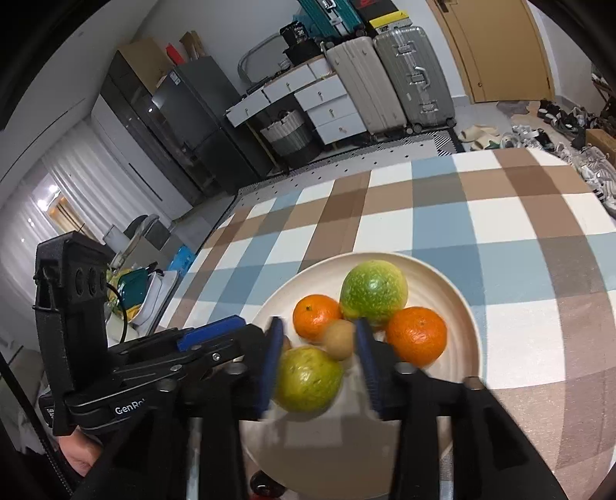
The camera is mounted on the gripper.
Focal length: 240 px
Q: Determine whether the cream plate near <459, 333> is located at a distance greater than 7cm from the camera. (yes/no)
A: Yes
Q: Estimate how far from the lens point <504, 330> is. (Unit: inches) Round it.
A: Looks like 5in.
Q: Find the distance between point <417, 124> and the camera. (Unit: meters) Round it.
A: Roughly 1.52m from the viewpoint.
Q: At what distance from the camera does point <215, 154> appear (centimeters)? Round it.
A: The depth is 209cm.
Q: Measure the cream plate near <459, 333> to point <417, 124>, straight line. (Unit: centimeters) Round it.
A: I'd say 194cm.
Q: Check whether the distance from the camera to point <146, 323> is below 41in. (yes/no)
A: Yes
